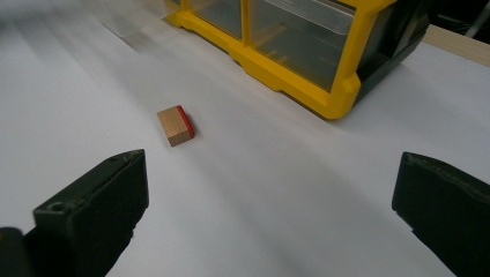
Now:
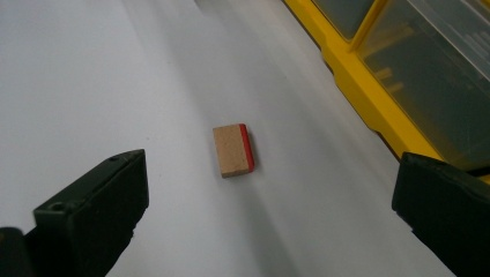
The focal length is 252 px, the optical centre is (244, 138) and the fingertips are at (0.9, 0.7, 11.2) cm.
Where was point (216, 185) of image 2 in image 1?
[168, 153]
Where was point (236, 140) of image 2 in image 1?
[175, 115]
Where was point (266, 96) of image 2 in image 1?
[195, 90]
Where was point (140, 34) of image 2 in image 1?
[92, 75]
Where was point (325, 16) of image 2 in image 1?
[223, 31]
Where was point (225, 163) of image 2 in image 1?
[170, 130]
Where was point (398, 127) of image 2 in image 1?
[291, 80]
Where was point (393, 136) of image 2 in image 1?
[292, 88]
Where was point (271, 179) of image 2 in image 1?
[210, 139]
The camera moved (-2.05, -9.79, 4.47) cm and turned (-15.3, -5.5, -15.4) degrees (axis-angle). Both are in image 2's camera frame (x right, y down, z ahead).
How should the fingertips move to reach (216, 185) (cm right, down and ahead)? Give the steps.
In image 1: (168, 153)
Lens distortion: small
Corrected for the turn = (168, 153) rotated by (15.3, 5.5, 15.4) degrees = (200, 68)
Parallax in y = 68 - 185 = -117 px
Pixels from centre = 68 - 138 = -70 px
Depth = (focal length · move down - pixels from centre · move ahead) / parallax = (252 · (-9.79) - (-70) · 4.47) / (-117) = (-2467.08 - (-312.9)) / (-117) = -2154.18 / (-117) = 18.4 cm
Right of the camera = (x - centre x) · depth / focal length = (216 - 244) · 18.4 / 252 = -2.0 cm
Down from the camera = (y - centre y) · depth / focal length = (185 - 138) · 18.4 / 252 = 3.4 cm
Offset = (right, down, depth) - fingertips = (-2.0, 3.4, 18.4) - (0.9, 0.7, 11.2) = (-2.9, 2.7, 7.2) cm
Between the fingers? no
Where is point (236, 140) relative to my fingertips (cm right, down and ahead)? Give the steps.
In image 1: (175, 115)
Lens distortion: small
Corrected for the turn = (175, 115) rotated by (15.3, 5.5, 15.4) degrees = (215, 30)
Parallax in y = 30 - 140 = -110 px
Pixels from centre = 30 - 138 = -108 px
Depth = (focal length · move down - pixels from centre · move ahead) / parallax = (252 · (-9.79) - (-108) · 4.47) / (-110) = (-2467.08 - (-482.76)) / (-110) = -1984.32 / (-110) = 18.0 cm
Right of the camera = (x - centre x) · depth / focal length = (236 - 244) · 18.0 / 252 = -0.6 cm
Down from the camera = (y - centre y) · depth / focal length = (140 - 138) · 18.0 / 252 = 0.1 cm
Offset = (right, down, depth) - fingertips = (-0.6, 0.1, 18.0) - (0.9, 0.7, 11.2) = (-1.5, -0.6, 6.8) cm
Between the fingers? no
